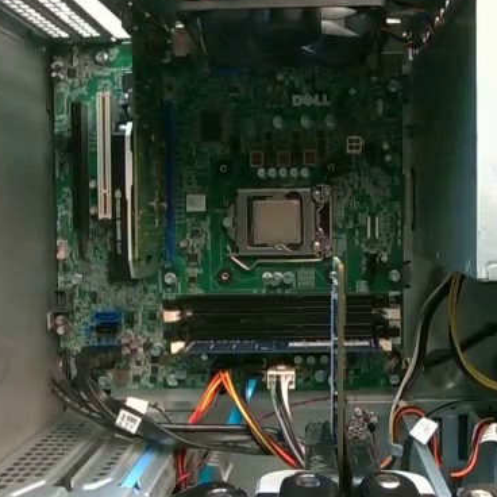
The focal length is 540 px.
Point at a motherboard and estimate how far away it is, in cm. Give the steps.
Position in the image: (214, 187)
Edges: (57, 209), (402, 213)
Apparent span = √((402 - 57)² + (213 - 209)²) = 345 px
Real span ≈ 24.2 cm
Depth = focal length · real span / apparent span = 540 · 24.2 / 345 = 37.9 cm
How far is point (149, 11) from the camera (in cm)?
32.0
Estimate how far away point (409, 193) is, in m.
0.374
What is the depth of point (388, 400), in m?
0.382
